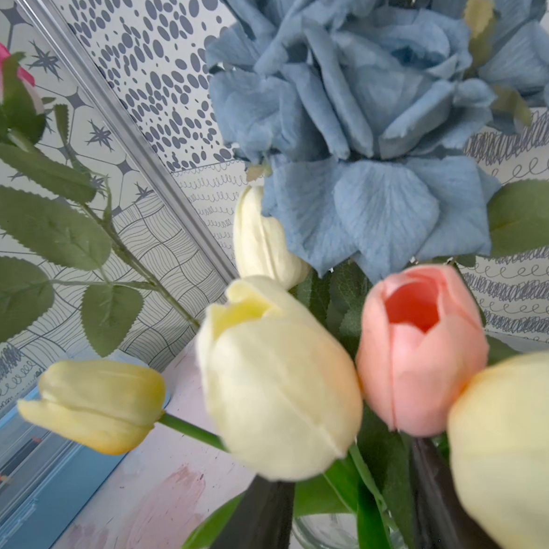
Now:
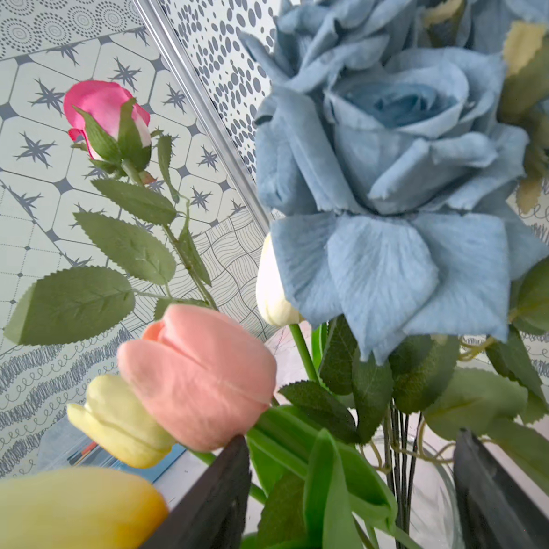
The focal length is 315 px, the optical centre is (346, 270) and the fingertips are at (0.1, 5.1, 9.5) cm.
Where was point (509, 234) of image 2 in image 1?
[478, 171]
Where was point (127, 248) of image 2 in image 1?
[44, 228]
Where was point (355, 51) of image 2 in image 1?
out of view
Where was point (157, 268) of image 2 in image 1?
[87, 251]
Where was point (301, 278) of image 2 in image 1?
[308, 226]
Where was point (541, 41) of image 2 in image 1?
[492, 12]
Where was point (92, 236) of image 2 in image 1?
out of view
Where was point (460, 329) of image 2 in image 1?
[458, 249]
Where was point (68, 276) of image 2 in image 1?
out of view
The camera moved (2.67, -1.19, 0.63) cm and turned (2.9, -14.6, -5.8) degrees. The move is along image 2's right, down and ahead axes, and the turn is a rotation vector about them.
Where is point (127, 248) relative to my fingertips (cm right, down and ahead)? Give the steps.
In image 1: (44, 228)
Lens distortion: small
Without the rotation = (44, 228) rotated by (-2.9, 14.6, 5.8) degrees = (175, 229)
Shift in x = 175 − 127 = 48 px
Pixels from centre = 175 − 346 = -171 px
Depth = (focal length × move right − pixels from centre × move ahead) / shift = (315 × 2.67 − (-171) × 0.63) / 48 = (841.05 − (-107.73)) / 48 = 948.78 / 48 = 19.8 cm
Right of the camera = (x − centre x) × depth / focal length = (127 − 346) × 19.8 / 315 = -13.8 cm
Down from the camera = (y − centre y) × depth / focal length = (248 − 270) × 19.8 / 315 = -1.4 cm
Offset = (right, down, depth) − fingertips = (-13.8, -1.4, 19.8) − (0.1, 5.1, 9.5) = (-13.9, -6.5, 10.3) cm
Would the fingertips close on that exact spot? no
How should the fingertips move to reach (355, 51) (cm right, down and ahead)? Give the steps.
In image 1: out of view, so can't triangulate
Depth by eye ≈ 8.9 cm
Right of the camera ≈ 0.2 cm
Down from the camera ≈ -5.8 cm
Offset = (right, down, depth) − fingertips = (0.2, -5.8, 8.9) − (0.1, 5.1, 9.5) = (0.1, -10.9, -0.6) cm
Would the fingertips close on that exact spot? no
